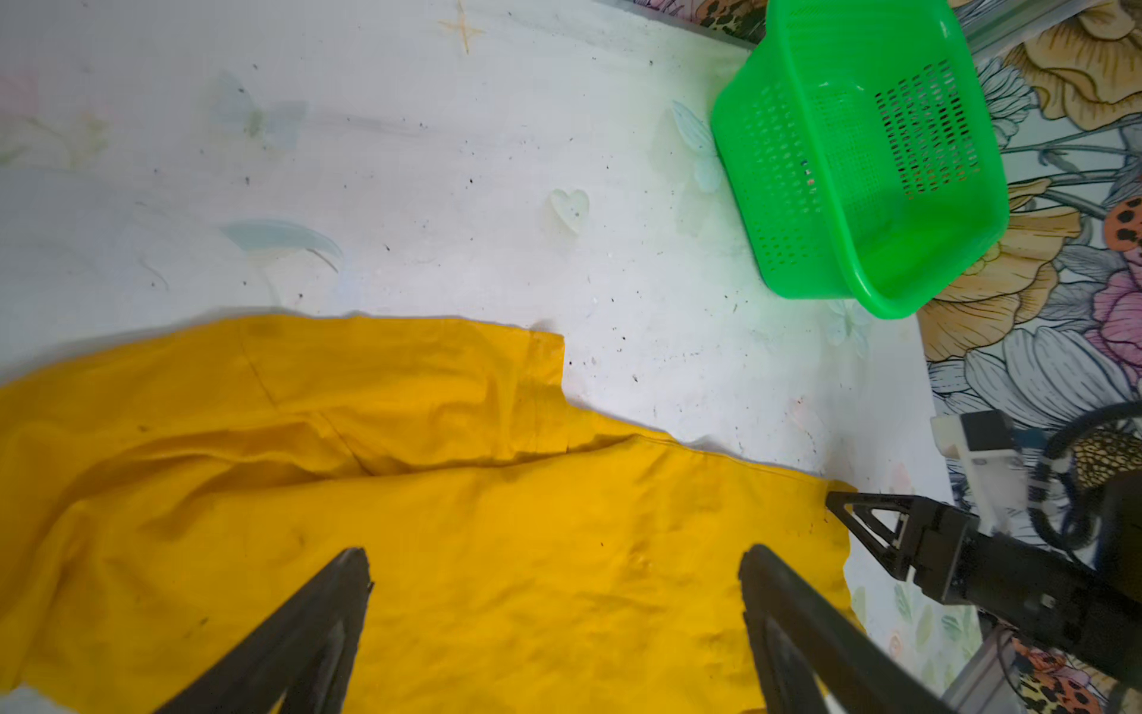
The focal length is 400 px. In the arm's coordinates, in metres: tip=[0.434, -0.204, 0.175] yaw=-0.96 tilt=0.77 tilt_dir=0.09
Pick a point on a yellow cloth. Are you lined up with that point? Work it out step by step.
Yellow cloth: at (208, 454)
Going straight down, the gripper lands at: (436, 486)
Offset right in the image ≈ -0.103 m
Offset up in the image ≈ 0.020 m
Image right, in the arm's axes = (cos(yaw), sin(yaw)) = (cos(-0.96), sin(-0.96)) = (0.574, -0.819)
Image up, in the arm's axes = (-sin(yaw), cos(yaw)) = (0.819, 0.574)
Move = offset right × image right + offset up × image up = -0.103 × (0.574, -0.819) + 0.020 × (0.819, 0.574) = (-0.043, 0.096) m
Target = tip + move = (0.434, -0.204) + (-0.043, 0.096) = (0.391, -0.108) m
Length of the move = √((-0.043)² + 0.096²) = 0.105 m
Lined up (within 0.02 m)? 0.105 ≥ 0.02, so no
